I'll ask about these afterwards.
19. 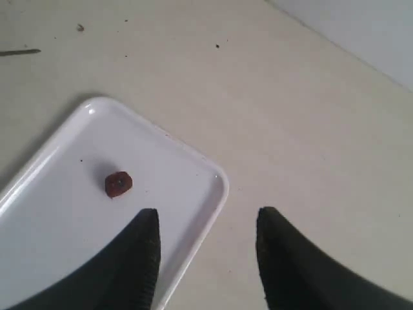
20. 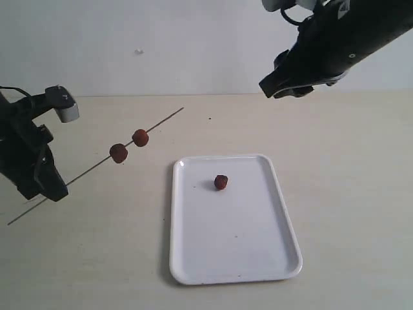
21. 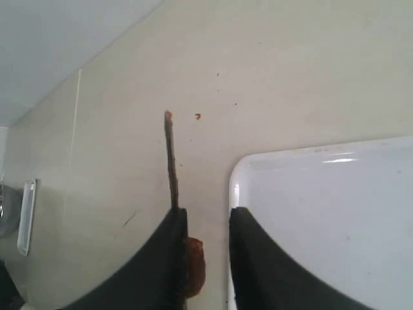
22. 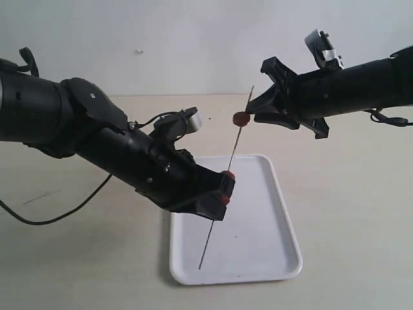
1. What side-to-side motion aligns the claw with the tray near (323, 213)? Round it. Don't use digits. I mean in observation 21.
Four inches to the right
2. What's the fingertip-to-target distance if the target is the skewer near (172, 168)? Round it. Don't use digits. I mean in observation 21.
Twelve inches
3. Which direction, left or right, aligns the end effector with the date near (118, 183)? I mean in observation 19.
Left
